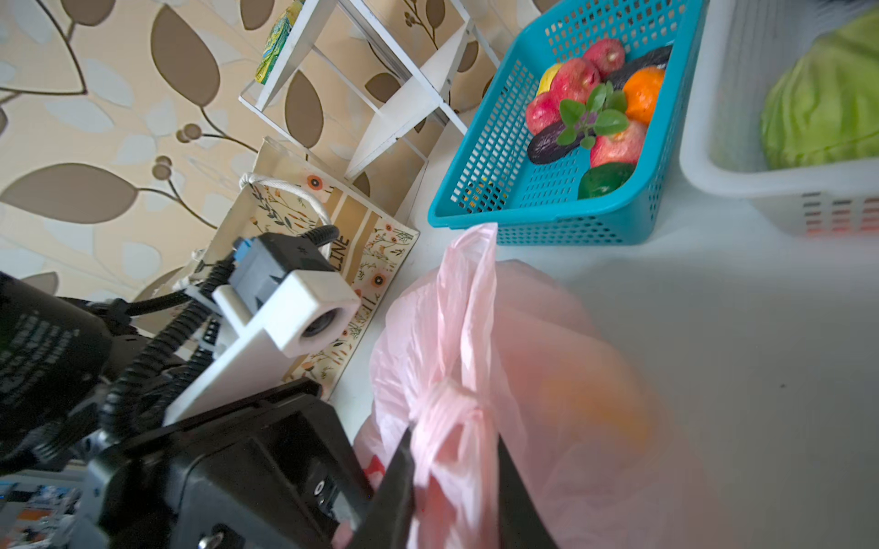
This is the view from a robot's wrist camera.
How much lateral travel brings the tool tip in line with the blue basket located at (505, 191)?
The left/right displacement of the blue basket located at (505, 191) relative to the tool tip is 85 mm to the right.
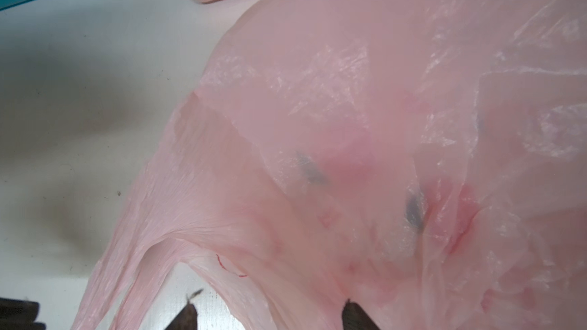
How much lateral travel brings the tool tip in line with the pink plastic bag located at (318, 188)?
The left/right displacement of the pink plastic bag located at (318, 188) relative to the tool tip is 40 mm to the right.
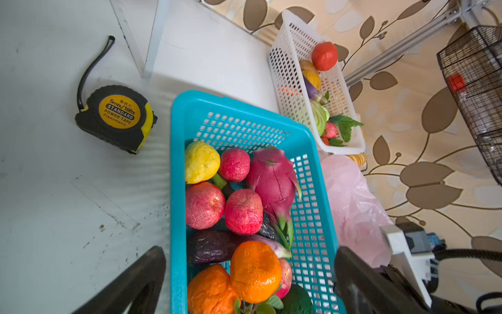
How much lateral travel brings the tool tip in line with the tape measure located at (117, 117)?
The left/right displacement of the tape measure located at (117, 117) relative to the tool tip is 158 mm to the left.
